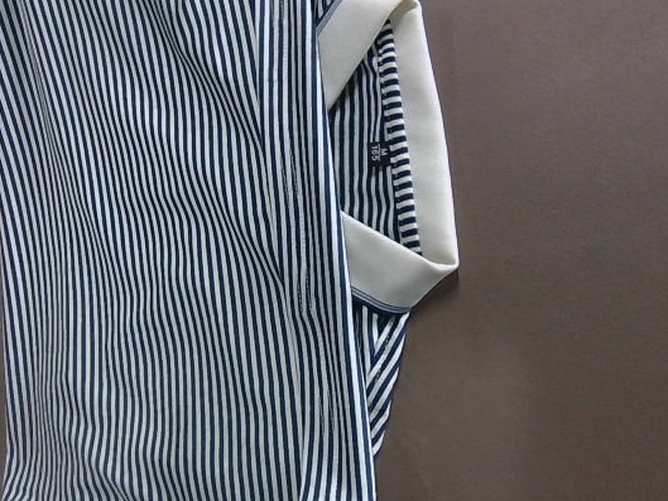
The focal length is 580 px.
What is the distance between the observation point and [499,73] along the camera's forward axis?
0.322 meters

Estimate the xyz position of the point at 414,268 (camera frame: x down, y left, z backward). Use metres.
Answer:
(0.010, -0.044, -0.314)

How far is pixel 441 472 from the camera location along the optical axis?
314mm

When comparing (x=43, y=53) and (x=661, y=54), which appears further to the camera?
(x=43, y=53)

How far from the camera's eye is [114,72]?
41.7cm

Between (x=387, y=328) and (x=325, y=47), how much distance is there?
0.560ft

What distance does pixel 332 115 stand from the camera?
0.357 metres

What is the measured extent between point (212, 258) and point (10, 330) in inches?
7.40

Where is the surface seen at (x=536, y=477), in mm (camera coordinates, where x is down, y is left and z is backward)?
(117, -104, -294)

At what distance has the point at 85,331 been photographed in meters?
0.419

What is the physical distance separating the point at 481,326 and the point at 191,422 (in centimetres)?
19.4

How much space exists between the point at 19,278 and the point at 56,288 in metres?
0.035

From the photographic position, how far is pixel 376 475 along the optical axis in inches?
12.90

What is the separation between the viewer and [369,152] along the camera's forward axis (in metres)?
0.341

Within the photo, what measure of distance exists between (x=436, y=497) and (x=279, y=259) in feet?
0.531

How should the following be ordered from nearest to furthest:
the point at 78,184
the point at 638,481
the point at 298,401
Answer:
the point at 638,481
the point at 298,401
the point at 78,184

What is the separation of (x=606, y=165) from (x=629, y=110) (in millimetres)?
30

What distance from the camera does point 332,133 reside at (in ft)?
1.169

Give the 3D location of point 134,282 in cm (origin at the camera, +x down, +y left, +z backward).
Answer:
(2.2, 13.6, -40.3)

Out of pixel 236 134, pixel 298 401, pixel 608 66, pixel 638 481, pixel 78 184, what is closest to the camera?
pixel 638 481

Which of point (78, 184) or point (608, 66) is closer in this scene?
point (608, 66)

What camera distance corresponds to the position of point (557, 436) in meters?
0.293

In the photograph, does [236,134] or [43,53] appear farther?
[43,53]
